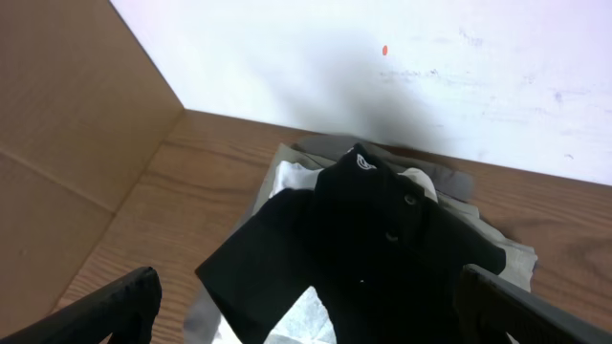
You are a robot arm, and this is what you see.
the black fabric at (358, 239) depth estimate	249 mm
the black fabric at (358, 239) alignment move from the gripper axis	40 mm right, then 86 mm down
